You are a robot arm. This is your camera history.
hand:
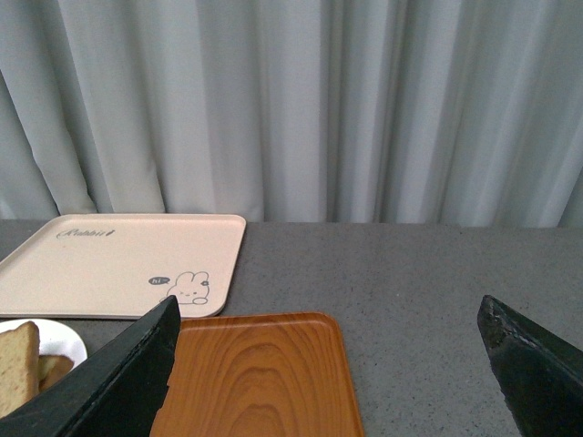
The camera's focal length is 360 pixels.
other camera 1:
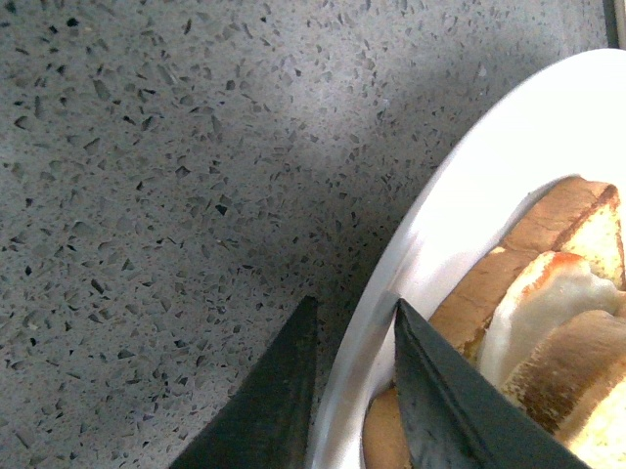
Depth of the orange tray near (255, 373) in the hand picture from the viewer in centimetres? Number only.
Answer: 40.7
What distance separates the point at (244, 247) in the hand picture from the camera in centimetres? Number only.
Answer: 63.6
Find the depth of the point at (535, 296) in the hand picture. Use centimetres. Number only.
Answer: 51.6
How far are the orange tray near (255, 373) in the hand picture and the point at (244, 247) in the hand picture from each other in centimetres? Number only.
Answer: 26.5
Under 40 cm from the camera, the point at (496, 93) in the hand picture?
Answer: Nope.
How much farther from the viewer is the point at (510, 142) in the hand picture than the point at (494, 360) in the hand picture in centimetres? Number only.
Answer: 52.2
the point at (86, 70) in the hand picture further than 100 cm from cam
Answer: Nope.
